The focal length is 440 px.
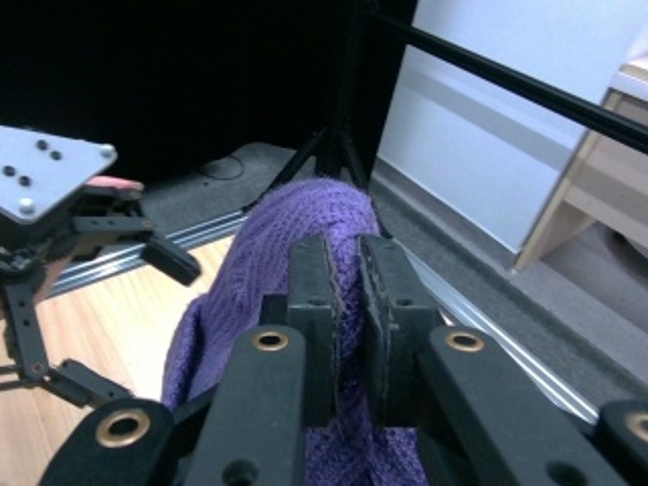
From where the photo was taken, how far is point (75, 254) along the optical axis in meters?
0.252

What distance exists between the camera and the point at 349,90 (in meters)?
1.424

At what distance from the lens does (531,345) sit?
1348 mm

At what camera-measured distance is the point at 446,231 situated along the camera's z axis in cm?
171.0

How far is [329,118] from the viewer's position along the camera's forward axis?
1.522 metres

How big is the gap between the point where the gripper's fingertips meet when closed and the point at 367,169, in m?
1.585

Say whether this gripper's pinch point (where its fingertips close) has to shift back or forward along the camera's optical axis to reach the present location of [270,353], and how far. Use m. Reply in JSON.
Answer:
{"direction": "back", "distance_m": 0.046}

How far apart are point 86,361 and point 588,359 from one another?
136.1 cm

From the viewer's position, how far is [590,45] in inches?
45.51

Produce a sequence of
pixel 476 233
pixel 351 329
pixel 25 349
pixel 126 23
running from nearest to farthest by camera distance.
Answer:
pixel 351 329 < pixel 25 349 < pixel 126 23 < pixel 476 233

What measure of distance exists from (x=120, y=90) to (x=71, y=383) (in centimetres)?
146.1

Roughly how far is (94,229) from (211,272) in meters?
0.374

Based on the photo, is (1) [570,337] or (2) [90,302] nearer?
(2) [90,302]

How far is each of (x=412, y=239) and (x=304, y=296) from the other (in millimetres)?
1612

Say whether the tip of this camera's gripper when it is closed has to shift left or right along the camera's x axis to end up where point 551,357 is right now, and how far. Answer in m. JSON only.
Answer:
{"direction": "right", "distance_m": 0.666}

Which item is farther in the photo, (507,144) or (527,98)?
(507,144)

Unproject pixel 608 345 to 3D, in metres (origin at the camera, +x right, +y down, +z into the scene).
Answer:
(0.869, 0.313, 1.376)

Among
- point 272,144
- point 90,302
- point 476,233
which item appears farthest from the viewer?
point 272,144

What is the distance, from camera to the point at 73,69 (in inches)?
51.24

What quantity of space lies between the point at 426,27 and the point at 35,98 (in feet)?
4.190

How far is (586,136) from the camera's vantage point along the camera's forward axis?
4.116 ft

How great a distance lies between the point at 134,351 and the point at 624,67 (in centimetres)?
130.3

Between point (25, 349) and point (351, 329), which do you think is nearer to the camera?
point (351, 329)

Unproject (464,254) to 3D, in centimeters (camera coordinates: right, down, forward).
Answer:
(51.1, 4.0, 162.8)

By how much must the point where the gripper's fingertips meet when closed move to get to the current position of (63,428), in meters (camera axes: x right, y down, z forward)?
(-0.270, 0.183, 0.323)

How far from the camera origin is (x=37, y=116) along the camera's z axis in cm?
131.6

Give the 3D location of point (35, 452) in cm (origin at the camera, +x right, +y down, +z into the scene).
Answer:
(-28.1, 20.5, 41.4)
